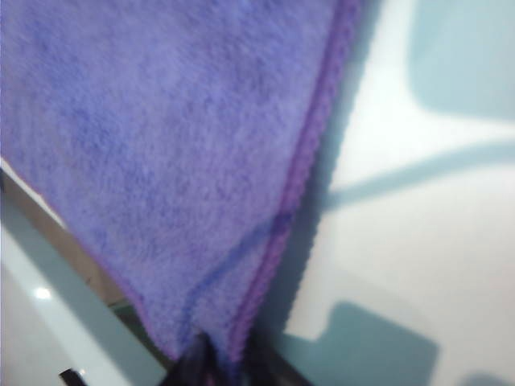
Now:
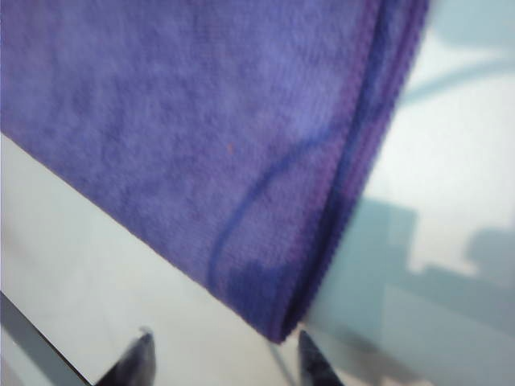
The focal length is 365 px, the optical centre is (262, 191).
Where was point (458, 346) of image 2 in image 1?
out of view
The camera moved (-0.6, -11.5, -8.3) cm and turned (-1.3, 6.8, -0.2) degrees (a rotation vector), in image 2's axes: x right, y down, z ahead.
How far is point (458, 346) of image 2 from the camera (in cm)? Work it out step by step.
Same point in image 1: out of view, so can't triangulate
Estimated depth ≈ 10.7 cm
